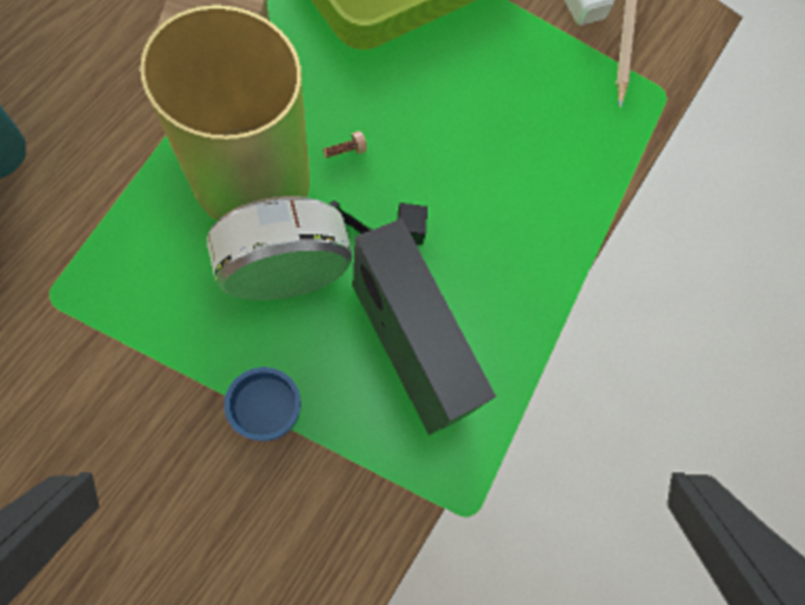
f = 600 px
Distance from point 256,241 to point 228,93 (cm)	13.2
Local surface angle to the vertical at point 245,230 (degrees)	66
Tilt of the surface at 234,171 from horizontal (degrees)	90
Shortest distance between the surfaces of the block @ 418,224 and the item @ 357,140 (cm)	5.2
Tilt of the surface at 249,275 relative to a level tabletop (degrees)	89
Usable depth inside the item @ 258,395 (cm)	1.7
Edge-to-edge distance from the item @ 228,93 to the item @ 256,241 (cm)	1.9
